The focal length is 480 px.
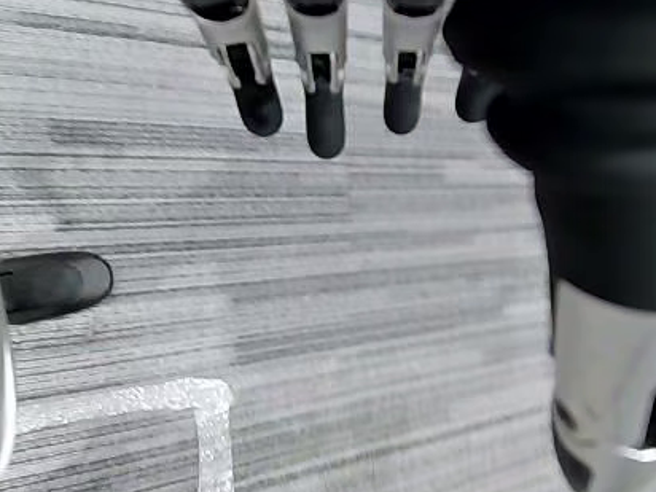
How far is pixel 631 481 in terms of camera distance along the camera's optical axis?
82 millimetres

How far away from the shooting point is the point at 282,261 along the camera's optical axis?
0.631m

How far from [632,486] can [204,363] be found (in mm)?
549

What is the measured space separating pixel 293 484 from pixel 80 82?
53.5 centimetres

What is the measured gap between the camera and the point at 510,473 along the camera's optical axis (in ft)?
2.497

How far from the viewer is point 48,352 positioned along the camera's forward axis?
53.2 cm

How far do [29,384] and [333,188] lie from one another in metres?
0.404

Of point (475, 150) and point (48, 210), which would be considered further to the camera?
point (475, 150)

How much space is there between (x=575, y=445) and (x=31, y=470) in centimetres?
58.4

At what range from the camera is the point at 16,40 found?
53.6 cm

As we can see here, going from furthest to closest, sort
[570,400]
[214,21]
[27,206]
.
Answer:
[27,206]
[214,21]
[570,400]

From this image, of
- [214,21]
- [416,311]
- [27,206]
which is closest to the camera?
[214,21]

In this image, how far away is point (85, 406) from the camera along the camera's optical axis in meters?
0.541

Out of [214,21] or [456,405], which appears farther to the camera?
[456,405]

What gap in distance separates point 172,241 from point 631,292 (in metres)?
0.565

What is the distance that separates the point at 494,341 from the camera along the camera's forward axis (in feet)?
2.505

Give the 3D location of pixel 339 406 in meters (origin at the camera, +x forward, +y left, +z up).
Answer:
(0.650, -0.019, -0.213)

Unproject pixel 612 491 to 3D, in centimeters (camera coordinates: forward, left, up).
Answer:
(8.5, -5.2, -4.4)

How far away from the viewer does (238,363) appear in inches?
23.70

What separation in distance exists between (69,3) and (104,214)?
0.234m

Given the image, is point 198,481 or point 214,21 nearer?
point 214,21

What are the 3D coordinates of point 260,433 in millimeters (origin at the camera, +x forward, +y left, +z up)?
(607, 80, -229)

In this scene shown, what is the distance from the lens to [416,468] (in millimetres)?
691
